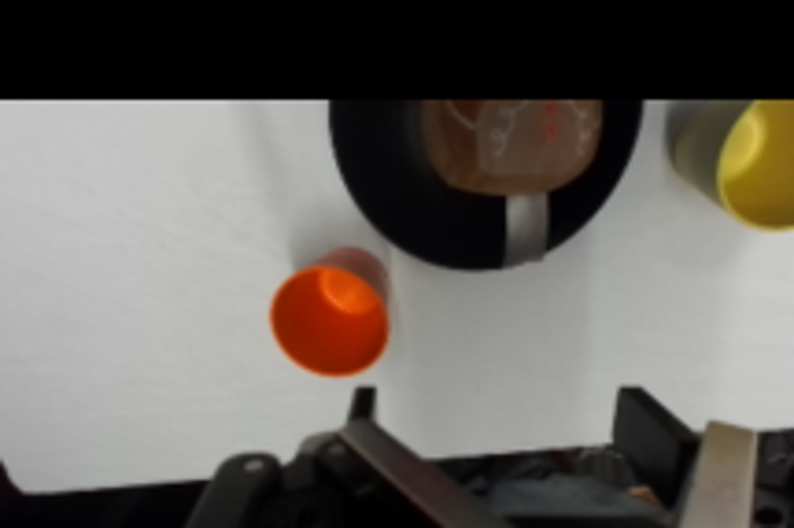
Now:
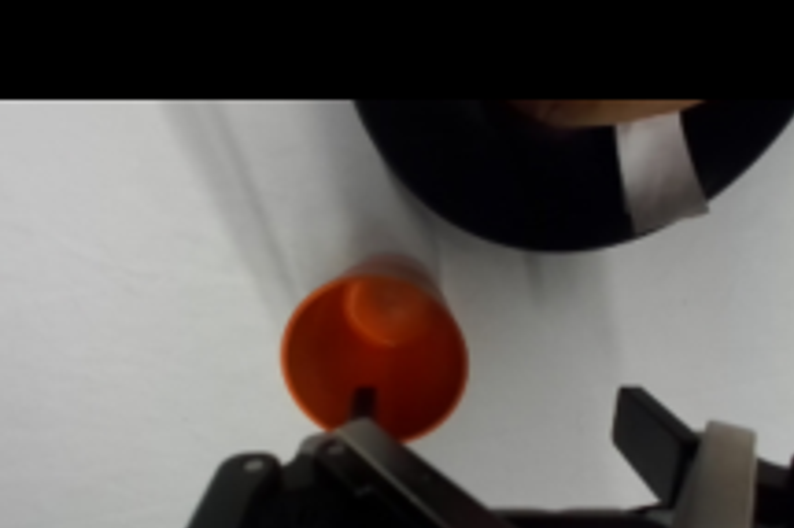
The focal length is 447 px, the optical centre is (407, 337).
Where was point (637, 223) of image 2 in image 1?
[508, 258]
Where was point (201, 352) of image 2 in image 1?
[210, 299]
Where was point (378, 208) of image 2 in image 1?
[351, 217]
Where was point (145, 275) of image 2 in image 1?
[177, 238]
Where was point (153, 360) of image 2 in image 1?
[173, 300]
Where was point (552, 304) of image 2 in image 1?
[464, 300]
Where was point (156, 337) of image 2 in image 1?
[179, 284]
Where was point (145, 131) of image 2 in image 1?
[192, 138]
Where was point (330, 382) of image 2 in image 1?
[302, 332]
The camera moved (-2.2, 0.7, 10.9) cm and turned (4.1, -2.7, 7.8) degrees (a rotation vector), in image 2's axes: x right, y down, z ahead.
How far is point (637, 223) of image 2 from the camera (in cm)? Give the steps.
Match in image 1: (508, 258)
Lens distortion: small
Without the rotation = (508, 258) rotated by (-4.1, 2.7, -7.8) degrees = (520, 275)
Parallax in x = 520 − 637 = -117 px
Pixels from centre = 520 − 407 = 113 px
Depth = (focal length × move right − pixels from centre × move ahead) / parallax = (447 × (-2.2) − 113 × 10.9) / (-117) = (-983.4 − 1231.7) / (-117) = -2215.1 / (-117) = 18.9 cm
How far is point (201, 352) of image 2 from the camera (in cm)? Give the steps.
Match in image 1: (210, 299)
Lens distortion: small
Without the rotation = (210, 299) rotated by (-4.1, 2.7, -7.8) degrees = (234, 356)
Parallax in x = 234 − 201 = 33 px
Pixels from centre = 234 − 407 = -173 px
Depth = (focal length × move right − pixels from centre × move ahead) / parallax = (447 × (-2.2) − (-173) × 10.9) / 33 = (-983.4 − (-1885.7)) / 33 = 902.3 / 33 = 27.3 cm
